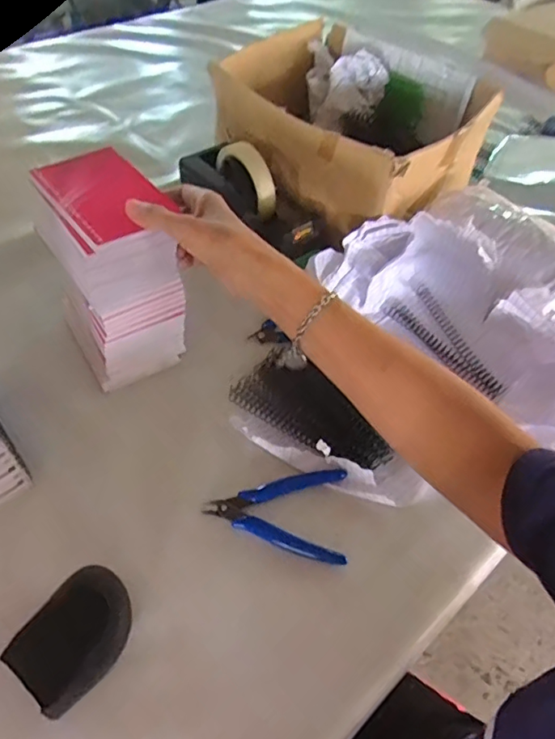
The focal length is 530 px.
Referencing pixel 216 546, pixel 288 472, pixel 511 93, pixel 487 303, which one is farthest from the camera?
pixel 511 93

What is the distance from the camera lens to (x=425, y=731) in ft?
1.57

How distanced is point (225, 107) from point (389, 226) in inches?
9.95

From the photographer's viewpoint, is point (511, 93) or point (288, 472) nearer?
point (288, 472)

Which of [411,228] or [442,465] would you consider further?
[411,228]

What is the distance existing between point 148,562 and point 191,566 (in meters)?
0.04

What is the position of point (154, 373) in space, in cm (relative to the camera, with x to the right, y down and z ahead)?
(-12.4, 0.4, 53.1)

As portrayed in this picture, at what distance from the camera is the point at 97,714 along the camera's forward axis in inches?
13.63

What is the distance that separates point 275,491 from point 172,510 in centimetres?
9.0

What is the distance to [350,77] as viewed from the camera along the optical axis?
67.5cm

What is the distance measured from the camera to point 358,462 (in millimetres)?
476

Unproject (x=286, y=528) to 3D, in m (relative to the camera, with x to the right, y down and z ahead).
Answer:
(0.008, 0.133, 0.440)

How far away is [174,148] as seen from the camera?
833 mm

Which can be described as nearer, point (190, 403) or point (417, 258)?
point (190, 403)

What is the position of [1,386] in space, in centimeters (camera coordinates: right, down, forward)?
(-26.9, 1.6, 51.3)

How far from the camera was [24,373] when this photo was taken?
1.722ft

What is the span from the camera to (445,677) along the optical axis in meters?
1.08

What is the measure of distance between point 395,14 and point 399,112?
0.82m

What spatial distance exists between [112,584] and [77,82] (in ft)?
2.84

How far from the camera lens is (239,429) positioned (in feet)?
1.62

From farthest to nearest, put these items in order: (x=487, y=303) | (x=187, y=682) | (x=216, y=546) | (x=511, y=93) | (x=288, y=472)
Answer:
(x=511, y=93), (x=487, y=303), (x=288, y=472), (x=216, y=546), (x=187, y=682)

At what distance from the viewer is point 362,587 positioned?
0.41 m

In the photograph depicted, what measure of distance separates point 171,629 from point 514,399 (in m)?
0.38
